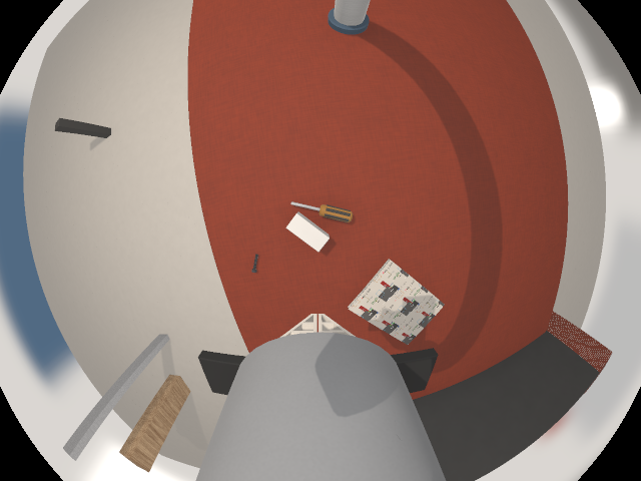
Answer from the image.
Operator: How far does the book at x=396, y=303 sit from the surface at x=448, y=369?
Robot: About 35.5 centimeters
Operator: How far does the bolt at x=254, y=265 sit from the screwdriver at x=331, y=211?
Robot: About 18.1 centimeters
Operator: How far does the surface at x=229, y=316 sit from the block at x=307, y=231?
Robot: About 123.2 centimeters
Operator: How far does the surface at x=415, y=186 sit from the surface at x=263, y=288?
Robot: About 36.8 centimeters
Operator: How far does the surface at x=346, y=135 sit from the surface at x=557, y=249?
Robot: About 81.2 centimeters
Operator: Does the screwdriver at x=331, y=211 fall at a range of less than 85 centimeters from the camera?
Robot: Yes
